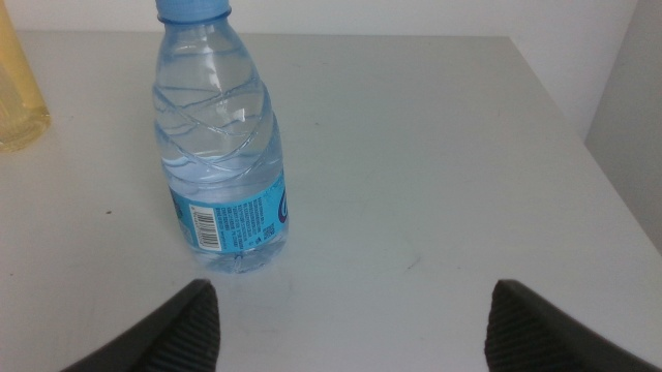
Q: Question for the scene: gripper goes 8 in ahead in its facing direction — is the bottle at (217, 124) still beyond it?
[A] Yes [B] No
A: [B] No
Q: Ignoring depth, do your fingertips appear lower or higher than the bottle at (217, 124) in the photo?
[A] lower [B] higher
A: [A] lower
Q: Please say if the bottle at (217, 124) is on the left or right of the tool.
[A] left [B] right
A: [A] left
